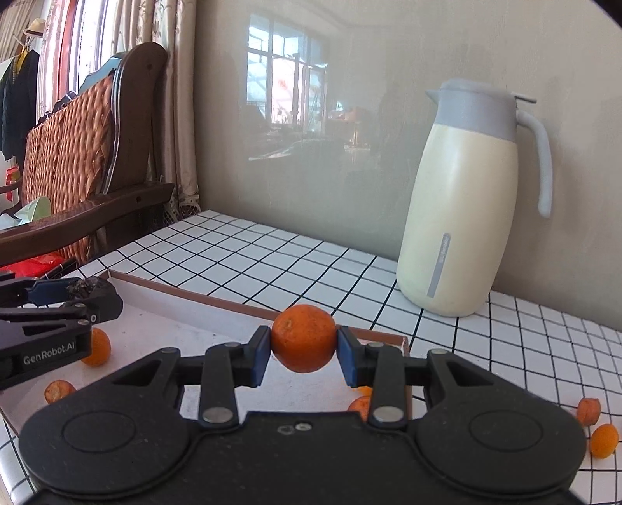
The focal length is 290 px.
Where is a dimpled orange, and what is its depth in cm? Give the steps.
Position in the image: (304, 338)
Endpoints: (301, 373), (306, 304)
Apparent size = sqrt((306 - 301)**2 + (373 - 304)**2) = 69 px
Actual size ~ 3.5 cm
Distance = focal length * actual size / apparent size = 290 * 3.5 / 69 = 14.7 cm
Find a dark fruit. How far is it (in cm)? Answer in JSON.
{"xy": [88, 286], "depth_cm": 17.1}
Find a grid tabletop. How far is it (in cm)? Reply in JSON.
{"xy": [272, 268], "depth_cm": 41.3}
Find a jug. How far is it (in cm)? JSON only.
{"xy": [463, 210], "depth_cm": 26.9}
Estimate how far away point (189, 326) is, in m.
0.29
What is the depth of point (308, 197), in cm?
52.8
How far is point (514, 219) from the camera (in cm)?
35.3
